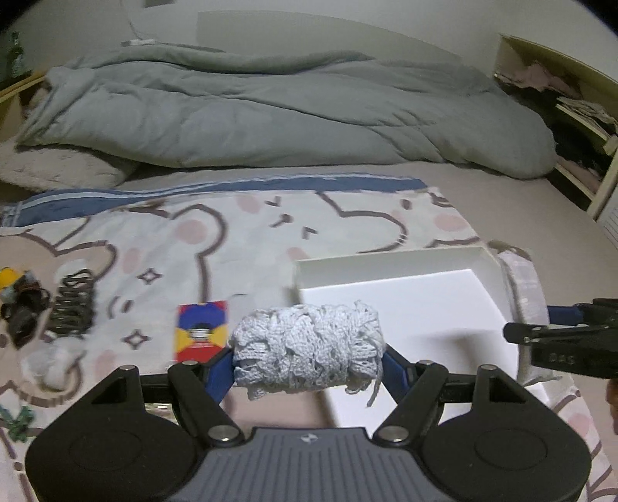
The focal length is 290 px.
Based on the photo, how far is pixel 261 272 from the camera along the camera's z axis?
38.7cm

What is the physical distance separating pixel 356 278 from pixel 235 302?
162 millimetres

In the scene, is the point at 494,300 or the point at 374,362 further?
the point at 494,300

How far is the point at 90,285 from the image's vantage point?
31.4 cm

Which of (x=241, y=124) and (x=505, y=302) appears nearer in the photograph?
(x=505, y=302)

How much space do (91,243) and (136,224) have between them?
0.090 m

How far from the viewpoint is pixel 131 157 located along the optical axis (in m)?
0.507

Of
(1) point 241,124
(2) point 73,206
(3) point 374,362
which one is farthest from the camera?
(1) point 241,124

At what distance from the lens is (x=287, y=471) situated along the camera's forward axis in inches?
1.93

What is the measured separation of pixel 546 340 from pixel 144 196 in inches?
23.67

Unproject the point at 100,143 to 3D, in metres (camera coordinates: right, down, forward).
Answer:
(-0.441, -0.295, 0.443)

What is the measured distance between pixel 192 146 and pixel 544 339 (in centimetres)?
66.4

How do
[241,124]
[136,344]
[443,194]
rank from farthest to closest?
[443,194]
[241,124]
[136,344]

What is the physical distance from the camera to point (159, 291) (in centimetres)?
34.9

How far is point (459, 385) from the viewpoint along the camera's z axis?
8.7 cm

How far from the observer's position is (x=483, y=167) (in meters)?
0.805

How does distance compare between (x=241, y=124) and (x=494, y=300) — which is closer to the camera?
(x=494, y=300)

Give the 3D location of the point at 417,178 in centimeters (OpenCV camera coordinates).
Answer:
(26.9, -25.2, 63.9)

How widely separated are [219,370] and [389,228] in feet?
1.407

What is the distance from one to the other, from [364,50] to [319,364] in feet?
3.941

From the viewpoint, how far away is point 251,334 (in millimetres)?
129

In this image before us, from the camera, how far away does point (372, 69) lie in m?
0.759

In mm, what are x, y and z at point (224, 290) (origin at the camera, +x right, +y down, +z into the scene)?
(-106, 11, 361)
